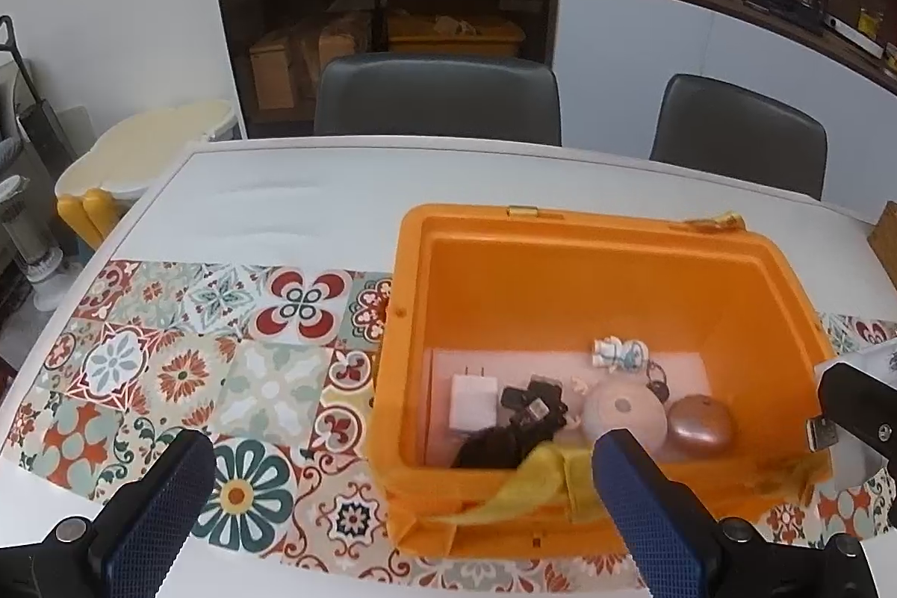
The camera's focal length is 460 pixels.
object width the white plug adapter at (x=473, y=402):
1.4 inches.
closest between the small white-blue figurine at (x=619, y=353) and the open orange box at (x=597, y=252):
The open orange box.
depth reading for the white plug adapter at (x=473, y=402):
12.8 inches.
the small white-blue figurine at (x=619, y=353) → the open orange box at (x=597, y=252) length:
4.0 inches.
